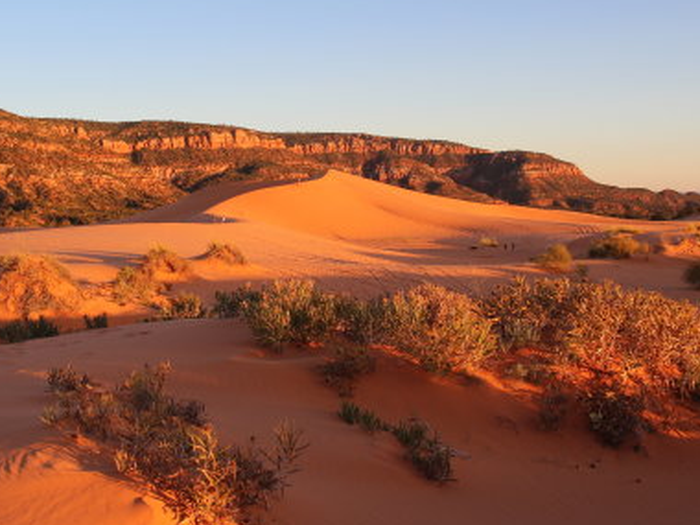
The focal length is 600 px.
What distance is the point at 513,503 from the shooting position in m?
4.85

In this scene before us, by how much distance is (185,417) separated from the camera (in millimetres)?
4391

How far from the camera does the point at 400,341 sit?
6.49m

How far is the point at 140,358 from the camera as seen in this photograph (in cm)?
699

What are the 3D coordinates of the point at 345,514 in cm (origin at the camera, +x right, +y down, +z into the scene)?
(-4, 164, 398)

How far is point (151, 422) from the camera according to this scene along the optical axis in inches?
157

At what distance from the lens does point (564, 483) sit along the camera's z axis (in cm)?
531

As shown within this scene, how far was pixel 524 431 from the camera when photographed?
5.93m

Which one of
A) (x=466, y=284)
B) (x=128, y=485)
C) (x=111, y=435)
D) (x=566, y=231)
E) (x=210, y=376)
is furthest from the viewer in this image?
(x=566, y=231)

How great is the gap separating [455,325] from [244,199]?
35219 millimetres

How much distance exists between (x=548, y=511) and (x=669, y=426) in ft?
6.83

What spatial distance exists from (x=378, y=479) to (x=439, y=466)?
1.78ft

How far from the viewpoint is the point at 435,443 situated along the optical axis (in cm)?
512

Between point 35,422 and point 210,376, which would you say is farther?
point 210,376

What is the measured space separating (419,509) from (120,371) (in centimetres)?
360

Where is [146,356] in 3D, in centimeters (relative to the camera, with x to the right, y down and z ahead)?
(-247, 114, 707)

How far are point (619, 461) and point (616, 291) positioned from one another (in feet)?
6.84

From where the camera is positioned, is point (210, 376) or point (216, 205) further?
point (216, 205)

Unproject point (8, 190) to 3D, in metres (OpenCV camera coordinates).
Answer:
(-27.85, -5.83, 46.03)

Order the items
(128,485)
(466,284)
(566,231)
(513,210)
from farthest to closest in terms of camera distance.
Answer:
(513,210) → (566,231) → (466,284) → (128,485)

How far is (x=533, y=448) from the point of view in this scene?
574cm

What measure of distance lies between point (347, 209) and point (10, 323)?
31990mm
